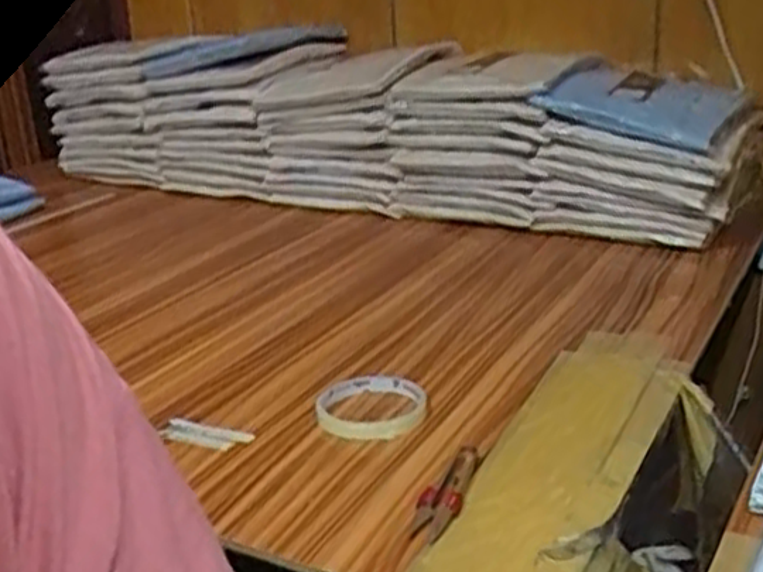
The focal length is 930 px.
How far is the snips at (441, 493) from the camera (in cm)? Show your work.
Edges: (478, 454), (409, 538)
Actual span ~ 7.2 cm
Span in the image = sqrt((478 - 409)**2 + (538 - 454)**2) = 109 px
Distance from the camera = focal length * actual span / span in the image = 930 * 7.2 / 109 = 61.4 cm
